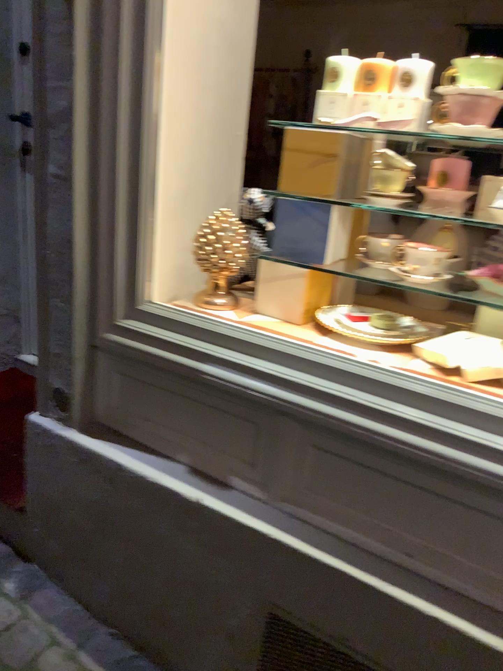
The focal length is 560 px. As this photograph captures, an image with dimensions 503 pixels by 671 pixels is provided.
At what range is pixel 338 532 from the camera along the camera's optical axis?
1.09 metres

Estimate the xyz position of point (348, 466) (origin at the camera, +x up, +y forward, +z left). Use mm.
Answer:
(-266, 1070, -189)

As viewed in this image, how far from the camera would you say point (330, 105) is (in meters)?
1.31

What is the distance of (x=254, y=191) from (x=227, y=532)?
853 mm

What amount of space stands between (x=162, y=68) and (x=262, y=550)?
1.04 meters

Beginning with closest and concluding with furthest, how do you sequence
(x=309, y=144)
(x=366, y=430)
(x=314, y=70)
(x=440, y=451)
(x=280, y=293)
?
1. (x=440, y=451)
2. (x=366, y=430)
3. (x=309, y=144)
4. (x=280, y=293)
5. (x=314, y=70)

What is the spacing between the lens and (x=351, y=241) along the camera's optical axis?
138 centimetres

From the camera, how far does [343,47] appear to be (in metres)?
4.21

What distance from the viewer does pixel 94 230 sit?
125 cm

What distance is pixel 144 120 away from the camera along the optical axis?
1.19 meters

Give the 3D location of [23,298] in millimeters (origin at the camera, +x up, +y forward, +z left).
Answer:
(117, 2219, 906)

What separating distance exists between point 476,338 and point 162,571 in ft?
2.87

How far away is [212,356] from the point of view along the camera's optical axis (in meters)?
1.18

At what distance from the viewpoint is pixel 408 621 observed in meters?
0.97

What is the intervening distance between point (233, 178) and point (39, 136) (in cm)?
57

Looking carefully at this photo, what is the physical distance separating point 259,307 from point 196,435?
0.36 metres

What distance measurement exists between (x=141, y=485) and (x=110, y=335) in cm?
35

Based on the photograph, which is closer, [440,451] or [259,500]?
[440,451]

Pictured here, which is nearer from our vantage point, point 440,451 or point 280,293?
point 440,451

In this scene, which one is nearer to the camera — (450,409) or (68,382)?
(450,409)

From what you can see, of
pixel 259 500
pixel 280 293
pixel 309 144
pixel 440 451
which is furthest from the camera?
pixel 280 293

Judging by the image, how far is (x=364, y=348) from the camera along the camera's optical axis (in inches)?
46.6

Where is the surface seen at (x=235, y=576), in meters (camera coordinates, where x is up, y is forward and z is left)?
(-0.52, 1.16, 0.03)
